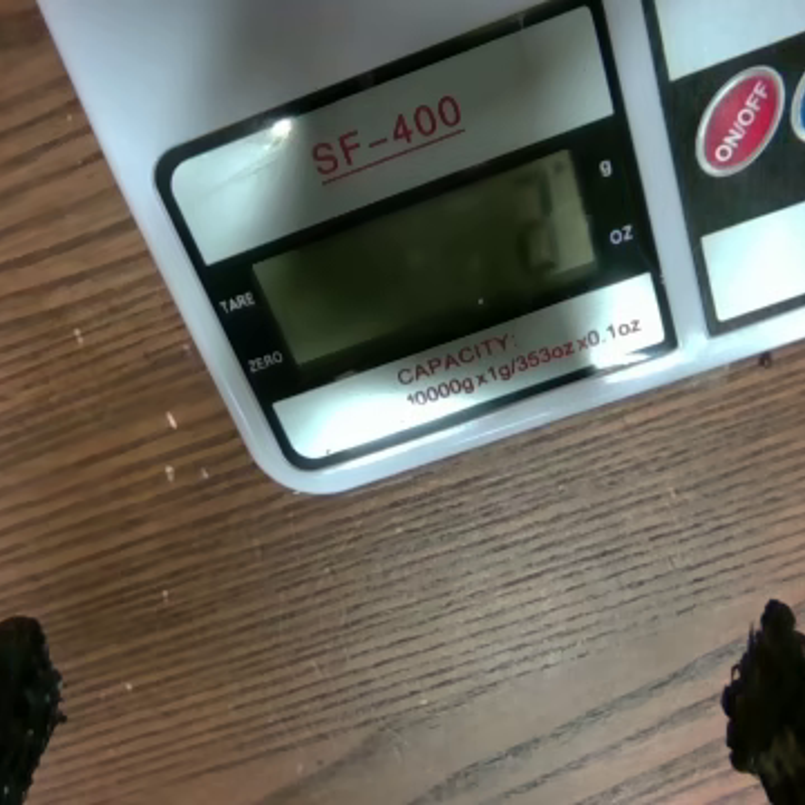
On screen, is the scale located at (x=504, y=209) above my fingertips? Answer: yes
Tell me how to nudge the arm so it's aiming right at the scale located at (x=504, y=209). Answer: 15 millimeters to the right; 50 millimeters up
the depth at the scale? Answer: 110 millimeters
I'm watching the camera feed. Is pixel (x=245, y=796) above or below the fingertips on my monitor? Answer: below
